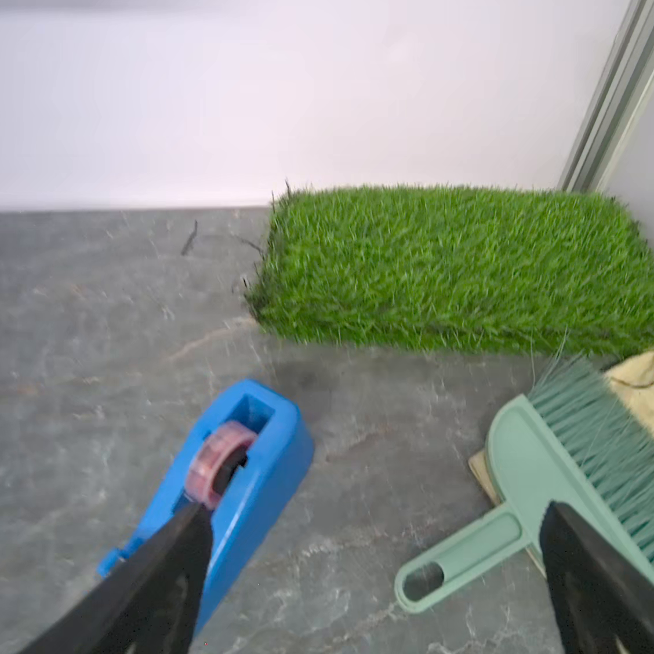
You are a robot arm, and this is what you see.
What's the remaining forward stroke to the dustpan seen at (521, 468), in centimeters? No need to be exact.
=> 12 centimeters more.
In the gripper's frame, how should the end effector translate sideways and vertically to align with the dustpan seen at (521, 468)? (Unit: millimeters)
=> You'd move 93 millimeters right and 108 millimeters down.
